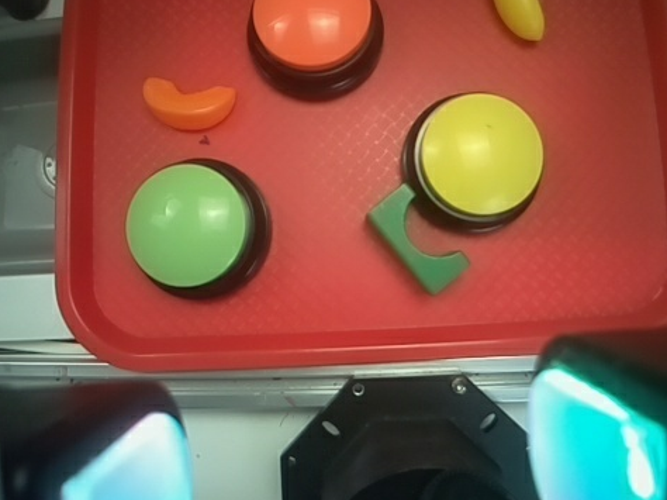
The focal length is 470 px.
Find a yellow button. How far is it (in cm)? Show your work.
Location: (479, 155)
Edge pixels: (415, 154), (542, 154)
Apparent size = 542 - 415 = 127 px
Real size ≈ 7.4 cm
Depth = focal length × real size / apparent size = 470 × 7.4 / 127 = 27.4 cm
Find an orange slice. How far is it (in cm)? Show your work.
Location: (189, 102)
Edge pixels: (143, 101), (230, 112)
Apparent size = √((230 - 143)² + (112 - 101)²) = 88 px
Real size ≈ 5.5 cm
Depth = focal length × real size / apparent size = 470 × 5.5 / 88 = 29.4 cm
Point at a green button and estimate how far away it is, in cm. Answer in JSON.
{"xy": [189, 224], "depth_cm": 26.3}
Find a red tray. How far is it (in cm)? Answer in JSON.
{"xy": [614, 150], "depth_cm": 30.6}
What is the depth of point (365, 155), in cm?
30.1
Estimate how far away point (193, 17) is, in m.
0.306
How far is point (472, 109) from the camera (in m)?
0.269
